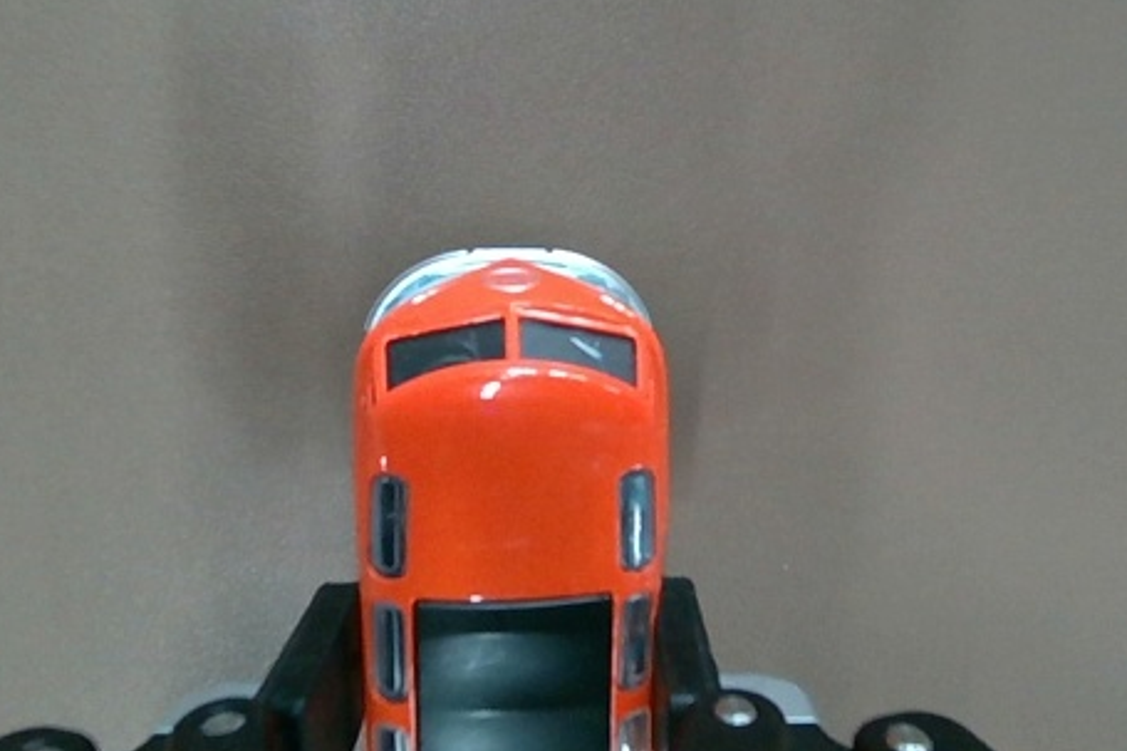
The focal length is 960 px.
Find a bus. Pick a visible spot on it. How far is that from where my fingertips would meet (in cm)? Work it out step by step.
Where the fingertips would meet: pixel (507, 631), depth ≈ 16.4 cm
Bus: pixel (513, 387), depth ≈ 12.7 cm
Forward = object depth - fingertip depth = 12.7 - 16.4 = -3.7 cm
Right of the fingertips ≈ 0.3 cm
Down from the fingertips ≈ -4.6 cm
Distance = √(forward² + right² + down²) = √((-3.7)² + 0.3² + (-4.6)²) = 5.9 cm
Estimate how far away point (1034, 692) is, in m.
0.200
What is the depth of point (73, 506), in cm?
17.4
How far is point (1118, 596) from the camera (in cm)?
20.0
